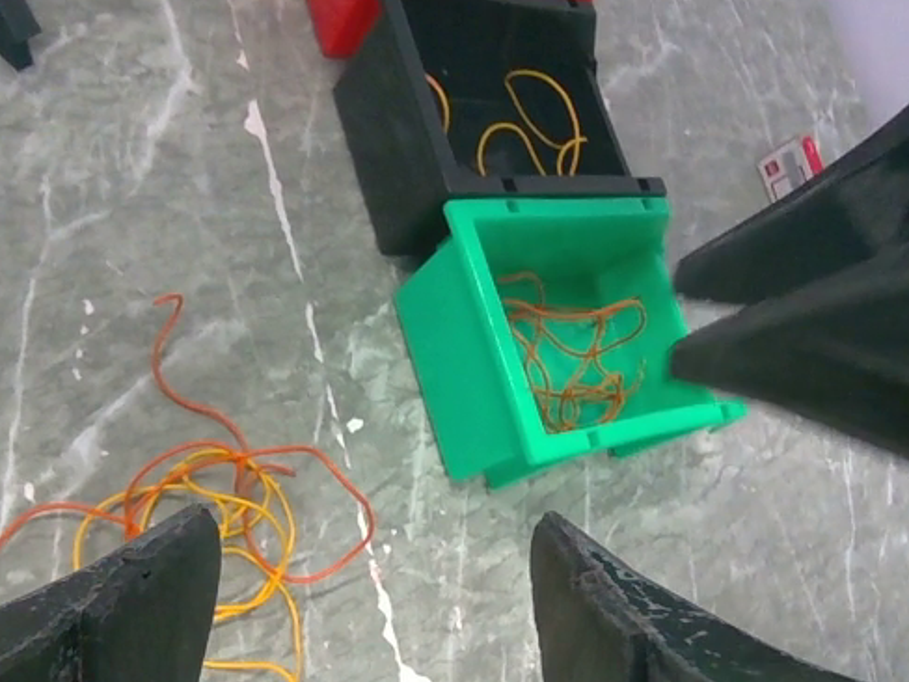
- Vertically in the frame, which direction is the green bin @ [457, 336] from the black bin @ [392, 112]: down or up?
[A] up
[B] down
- [B]
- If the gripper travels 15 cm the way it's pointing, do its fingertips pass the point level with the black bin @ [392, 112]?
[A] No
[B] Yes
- [A]
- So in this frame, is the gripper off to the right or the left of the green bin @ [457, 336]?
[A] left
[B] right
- [A]
